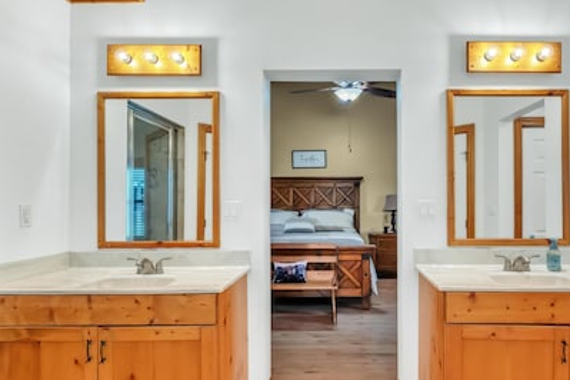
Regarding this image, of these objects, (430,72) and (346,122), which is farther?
(346,122)

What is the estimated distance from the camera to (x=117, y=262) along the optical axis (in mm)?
2493

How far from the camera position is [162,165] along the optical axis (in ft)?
8.37

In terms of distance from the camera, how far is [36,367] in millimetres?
1891

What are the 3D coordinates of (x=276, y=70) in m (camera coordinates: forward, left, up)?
(2.44, 0.03, 0.69)

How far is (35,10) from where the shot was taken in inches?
92.5

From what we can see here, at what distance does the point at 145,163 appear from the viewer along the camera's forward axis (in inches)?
101

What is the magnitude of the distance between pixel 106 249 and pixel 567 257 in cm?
268

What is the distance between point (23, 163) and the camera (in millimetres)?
2256

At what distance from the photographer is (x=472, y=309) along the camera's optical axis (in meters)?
1.68

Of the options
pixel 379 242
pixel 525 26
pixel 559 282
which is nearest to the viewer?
pixel 559 282

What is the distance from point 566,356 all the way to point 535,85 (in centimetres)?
151

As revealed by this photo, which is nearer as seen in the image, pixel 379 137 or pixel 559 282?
pixel 559 282

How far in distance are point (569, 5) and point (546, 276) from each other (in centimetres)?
159

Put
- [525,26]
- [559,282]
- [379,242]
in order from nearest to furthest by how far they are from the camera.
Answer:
1. [559,282]
2. [525,26]
3. [379,242]

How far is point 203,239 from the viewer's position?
2.44 metres

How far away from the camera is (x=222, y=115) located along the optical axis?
2473 mm

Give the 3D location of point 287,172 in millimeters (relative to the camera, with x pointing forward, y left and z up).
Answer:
(6807, -90, 282)

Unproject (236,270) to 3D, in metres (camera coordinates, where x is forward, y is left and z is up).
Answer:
(2.30, 0.26, -0.45)

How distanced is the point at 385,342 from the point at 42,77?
120 inches

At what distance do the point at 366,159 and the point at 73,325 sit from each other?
552 centimetres

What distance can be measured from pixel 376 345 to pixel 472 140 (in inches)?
77.0

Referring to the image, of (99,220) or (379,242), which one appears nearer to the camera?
(99,220)
